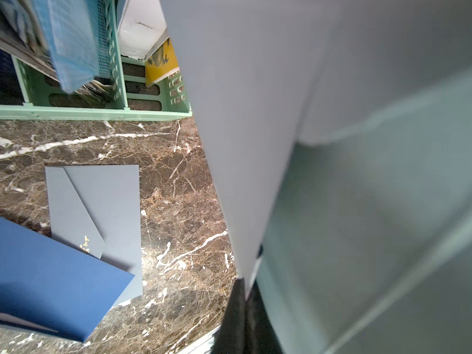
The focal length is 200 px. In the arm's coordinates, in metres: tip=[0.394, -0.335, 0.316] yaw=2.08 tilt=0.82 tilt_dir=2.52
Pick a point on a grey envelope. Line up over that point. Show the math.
Grey envelope: at (107, 199)
Spot straight below the gripper: (113, 189)
Offset right in the picture: about -0.008 m
Offset up in the picture: about -0.013 m
Picture right, in the arm's axes = (cos(yaw), sin(yaw)) = (cos(2.08), sin(2.08)) = (-0.487, 0.873)
Picture up, in the arm's axes = (-sin(yaw), cos(yaw)) = (-0.873, -0.487)
Move = offset right * picture right + offset up * picture up = -0.008 * (-0.487, 0.873) + (-0.013) * (-0.873, -0.487) = (0.015, -0.001) m
Target = tip + move = (0.394, -0.335) + (0.015, -0.001) = (0.409, -0.336) m
Distance to move = sqrt(0.015^2 + (-0.001)^2) = 0.015 m
Lined up before moving (within 0.02 m)? 0.015 < 0.02, so yes
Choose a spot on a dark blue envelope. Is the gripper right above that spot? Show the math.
Dark blue envelope: at (30, 269)
Spot straight below the gripper: (113, 189)
Offset right in the picture: about -0.098 m
Offset up in the picture: about -0.086 m
Picture right, in the arm's axes = (cos(yaw), sin(yaw)) = (cos(2.08), sin(2.08)) = (-0.487, 0.873)
Picture up, in the arm's axes = (-sin(yaw), cos(yaw)) = (-0.873, -0.487)
Move = offset right * picture right + offset up * picture up = -0.098 * (-0.487, 0.873) + (-0.086) * (-0.873, -0.487) = (0.123, -0.044) m
Target = tip + move = (0.394, -0.335) + (0.123, -0.044) = (0.517, -0.379) m
Distance to move = sqrt(0.123^2 + (-0.044)^2) = 0.131 m
Lined up (within 0.02 m)? 0.131 >= 0.02, so no
